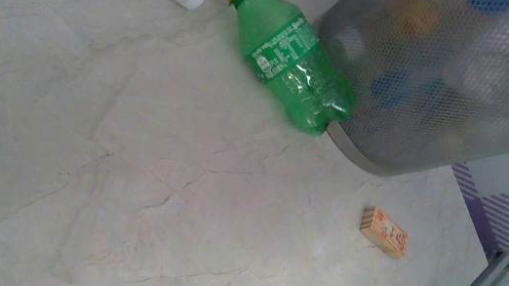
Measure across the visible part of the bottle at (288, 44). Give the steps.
Real size ~ 6.0 cm
Edge pixels: (253, 68), (312, 28)
Size in pixels = sqrt((312 - 253)**2 + (68 - 28)**2) = 71 px
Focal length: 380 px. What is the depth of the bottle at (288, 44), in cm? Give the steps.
Distance from the camera = focal length * real size / size in pixels = 380 * 6.0 / 71 = 32.1 cm
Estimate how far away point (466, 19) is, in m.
0.275
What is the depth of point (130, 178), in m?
0.278
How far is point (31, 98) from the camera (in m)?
0.253
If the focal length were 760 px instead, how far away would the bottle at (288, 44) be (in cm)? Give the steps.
Distance from the camera = focal length * real size / size in pixels = 760 * 6.0 / 71 = 64.2 cm
